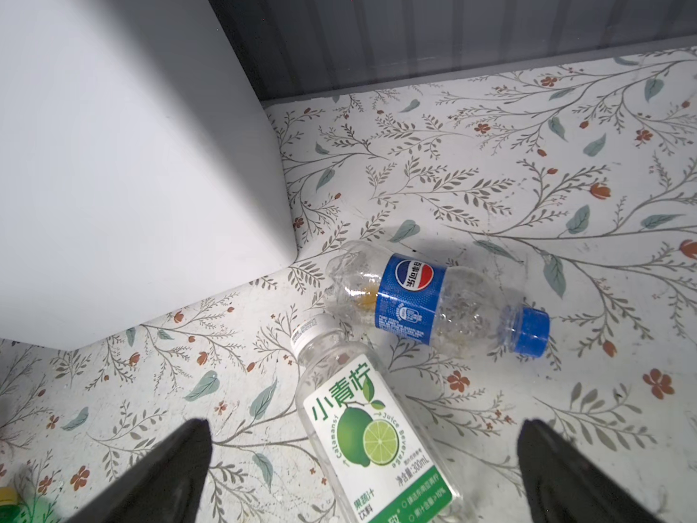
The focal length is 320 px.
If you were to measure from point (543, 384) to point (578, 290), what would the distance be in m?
0.076

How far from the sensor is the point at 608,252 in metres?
0.242

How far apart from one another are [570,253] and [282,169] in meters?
0.305

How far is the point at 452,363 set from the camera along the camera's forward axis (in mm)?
241

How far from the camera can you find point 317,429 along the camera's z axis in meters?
0.208

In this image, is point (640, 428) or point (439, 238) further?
point (439, 238)

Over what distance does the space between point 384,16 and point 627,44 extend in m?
0.290

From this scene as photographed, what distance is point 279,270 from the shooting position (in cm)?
32.4

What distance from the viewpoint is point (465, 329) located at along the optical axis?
0.674 ft

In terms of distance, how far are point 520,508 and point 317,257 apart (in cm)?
23.8

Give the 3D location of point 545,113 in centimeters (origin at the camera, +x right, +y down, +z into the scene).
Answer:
(20.6, -14.6, 31.9)

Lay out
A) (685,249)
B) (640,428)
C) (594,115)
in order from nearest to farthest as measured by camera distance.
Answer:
1. (640,428)
2. (685,249)
3. (594,115)

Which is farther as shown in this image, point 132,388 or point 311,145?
point 311,145

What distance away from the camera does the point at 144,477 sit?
2.89 inches

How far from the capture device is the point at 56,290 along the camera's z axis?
26.1 cm

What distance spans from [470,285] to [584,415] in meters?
0.111

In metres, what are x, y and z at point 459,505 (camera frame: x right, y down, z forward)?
(0.071, 0.145, 0.200)

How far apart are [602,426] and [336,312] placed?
20.5cm

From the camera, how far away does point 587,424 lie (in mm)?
201

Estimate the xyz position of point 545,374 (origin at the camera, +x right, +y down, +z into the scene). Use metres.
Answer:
(0.141, 0.075, 0.220)

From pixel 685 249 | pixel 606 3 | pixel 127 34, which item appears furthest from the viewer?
pixel 606 3

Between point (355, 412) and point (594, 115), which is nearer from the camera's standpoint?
point (355, 412)

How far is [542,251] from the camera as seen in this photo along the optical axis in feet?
0.846
